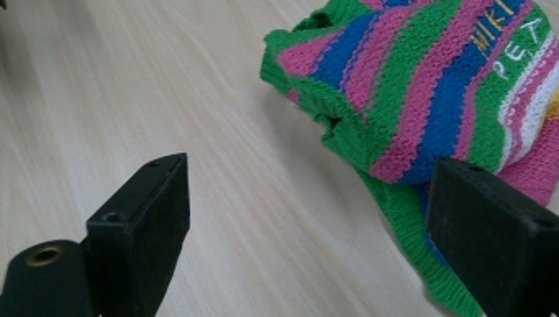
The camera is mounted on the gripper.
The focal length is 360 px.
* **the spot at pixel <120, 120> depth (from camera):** 25 cm
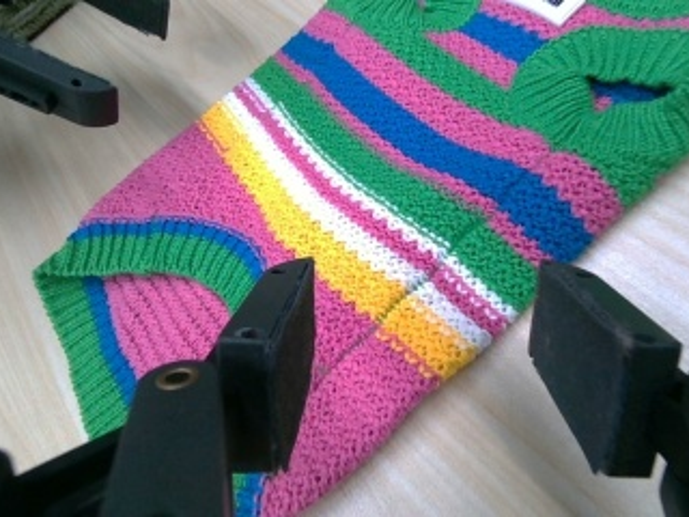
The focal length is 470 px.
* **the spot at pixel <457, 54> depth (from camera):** 18 cm
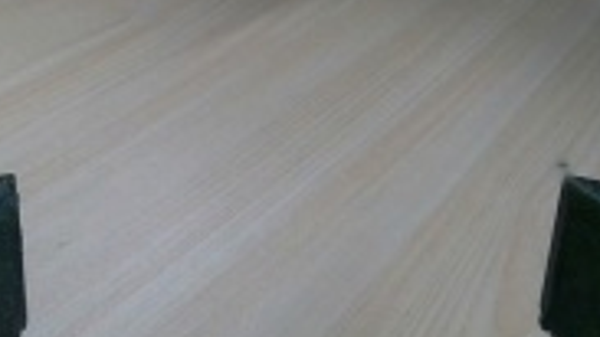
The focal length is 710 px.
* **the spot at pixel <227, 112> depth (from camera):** 23 cm
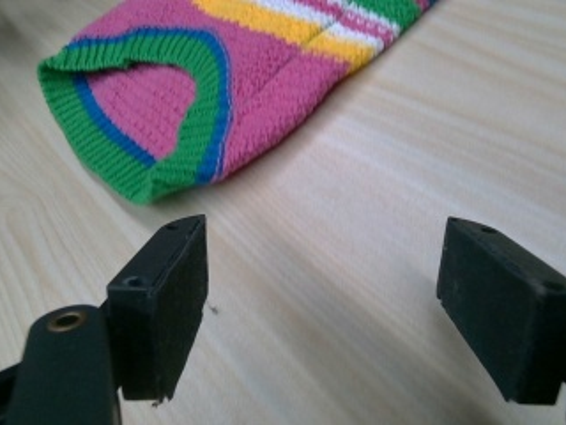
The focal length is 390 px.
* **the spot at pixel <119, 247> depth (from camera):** 16 cm
